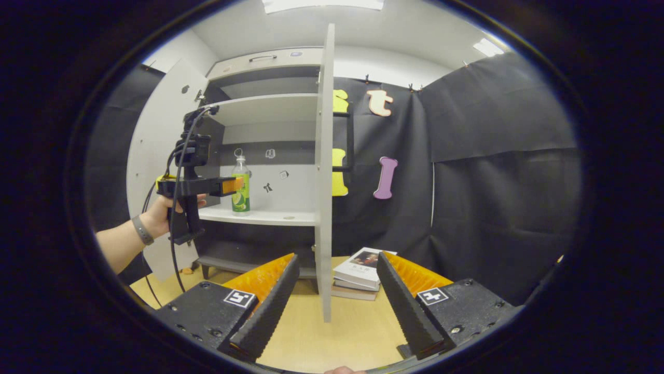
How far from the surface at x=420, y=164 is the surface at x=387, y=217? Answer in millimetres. 454
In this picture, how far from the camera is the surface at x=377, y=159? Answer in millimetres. 977
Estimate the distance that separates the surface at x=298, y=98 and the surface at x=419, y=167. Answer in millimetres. 879
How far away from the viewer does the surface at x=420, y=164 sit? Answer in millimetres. 978
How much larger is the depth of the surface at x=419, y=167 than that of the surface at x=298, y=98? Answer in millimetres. 520
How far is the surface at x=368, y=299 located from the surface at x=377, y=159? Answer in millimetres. 861
